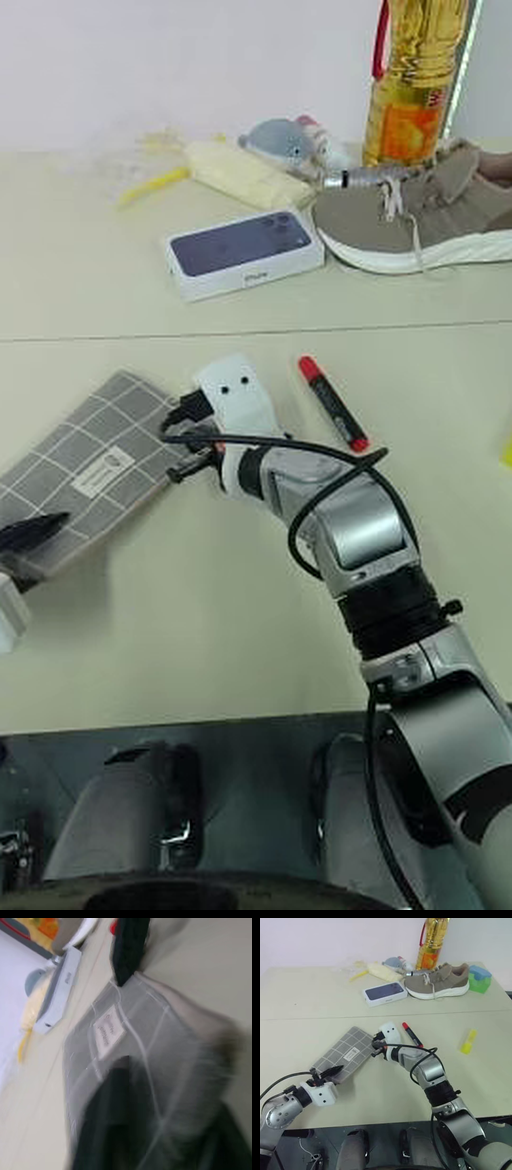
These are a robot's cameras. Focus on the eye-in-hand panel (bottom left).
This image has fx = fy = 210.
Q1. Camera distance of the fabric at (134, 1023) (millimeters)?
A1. ~137 millimeters

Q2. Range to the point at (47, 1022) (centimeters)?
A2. ~37.6 centimeters

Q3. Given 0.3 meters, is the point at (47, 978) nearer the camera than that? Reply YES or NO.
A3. NO

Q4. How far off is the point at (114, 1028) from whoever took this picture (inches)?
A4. ~6.2 inches

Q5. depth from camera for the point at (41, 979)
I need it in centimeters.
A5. ~53.9 centimeters

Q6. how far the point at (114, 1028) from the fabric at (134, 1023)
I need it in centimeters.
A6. ~2.5 centimeters

